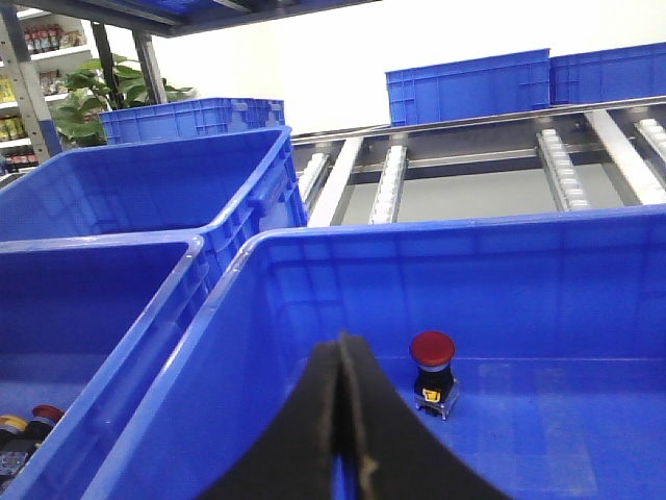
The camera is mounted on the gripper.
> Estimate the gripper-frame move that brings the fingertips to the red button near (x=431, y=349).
right by 85mm / down by 172mm / forward by 278mm
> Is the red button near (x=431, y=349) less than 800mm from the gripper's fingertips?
yes
